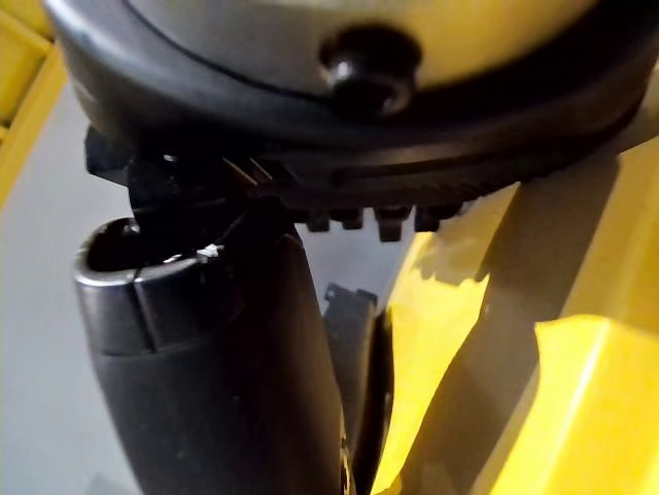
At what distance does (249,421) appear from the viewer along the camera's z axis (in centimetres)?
4.9

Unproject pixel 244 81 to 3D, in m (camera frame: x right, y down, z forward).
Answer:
(-0.014, -0.026, 0.048)

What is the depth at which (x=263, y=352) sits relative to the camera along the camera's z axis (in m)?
0.050

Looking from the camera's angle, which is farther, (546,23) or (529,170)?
(529,170)

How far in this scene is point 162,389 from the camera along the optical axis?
0.153 feet

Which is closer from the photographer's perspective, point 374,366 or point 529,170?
point 529,170

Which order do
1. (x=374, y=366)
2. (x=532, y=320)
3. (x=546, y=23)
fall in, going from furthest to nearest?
(x=374, y=366), (x=532, y=320), (x=546, y=23)

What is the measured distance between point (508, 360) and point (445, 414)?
2.3 cm

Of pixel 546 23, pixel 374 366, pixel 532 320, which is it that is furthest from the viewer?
pixel 374 366

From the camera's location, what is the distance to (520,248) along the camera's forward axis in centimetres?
8.0

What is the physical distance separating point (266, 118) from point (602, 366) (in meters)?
0.057

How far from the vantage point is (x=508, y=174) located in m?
0.062

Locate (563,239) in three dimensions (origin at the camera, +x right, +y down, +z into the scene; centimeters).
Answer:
(4.8, -0.3, 6.6)

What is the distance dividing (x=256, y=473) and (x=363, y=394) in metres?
0.048

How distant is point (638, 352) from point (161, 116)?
2.94 inches

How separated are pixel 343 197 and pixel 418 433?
0.211 ft

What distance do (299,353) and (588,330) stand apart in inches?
1.70

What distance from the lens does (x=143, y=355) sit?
45 mm

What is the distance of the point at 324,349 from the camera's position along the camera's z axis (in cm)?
6.6

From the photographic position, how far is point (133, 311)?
4.3 centimetres

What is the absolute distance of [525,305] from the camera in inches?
2.62

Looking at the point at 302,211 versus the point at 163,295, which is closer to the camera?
the point at 163,295

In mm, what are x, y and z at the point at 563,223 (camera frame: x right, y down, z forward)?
(49, -6, 67)
